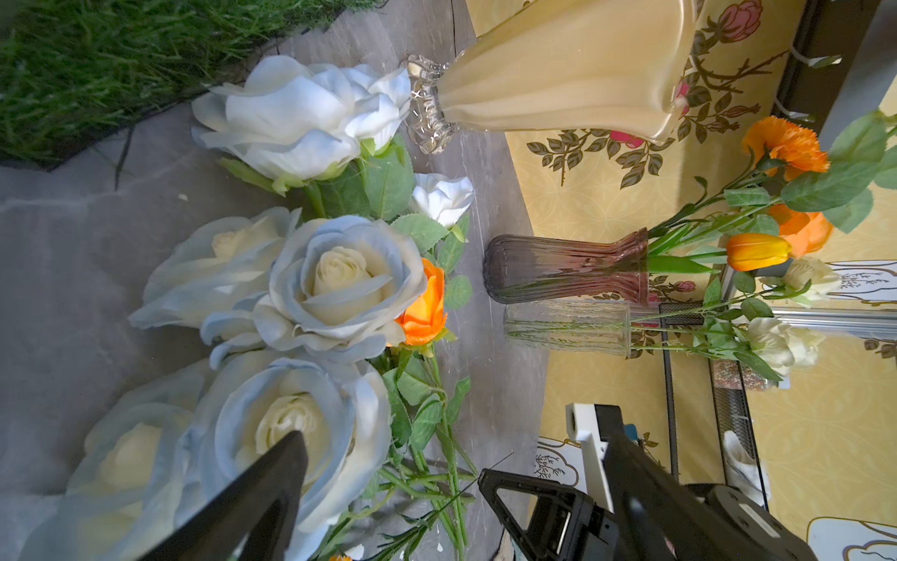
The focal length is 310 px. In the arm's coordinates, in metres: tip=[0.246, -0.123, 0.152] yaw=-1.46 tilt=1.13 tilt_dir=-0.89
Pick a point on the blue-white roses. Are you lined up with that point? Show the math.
Blue-white roses: at (340, 286)
Going straight down, the gripper lands at: (304, 406)
Offset right in the picture ~ 0.020 m
Offset up in the picture ~ 0.047 m
Picture right, in the arm's axes = (cos(yaw), sin(yaw)) = (cos(-1.46), sin(-1.46)) = (0.111, -0.994)
Picture up, in the arm's axes = (-sin(yaw), cos(yaw)) = (0.994, 0.111)
Move = offset right * picture right + offset up * picture up = 0.020 * (0.111, -0.994) + 0.047 * (0.994, 0.111) = (0.049, -0.015) m
New position = tip + move = (0.246, -0.123) + (0.049, -0.015) = (0.295, -0.138) m
Length of the move = sqrt(0.049**2 + (-0.015)**2) = 0.051 m
Lined up (within 0.02 m)? 0.051 >= 0.02, so no
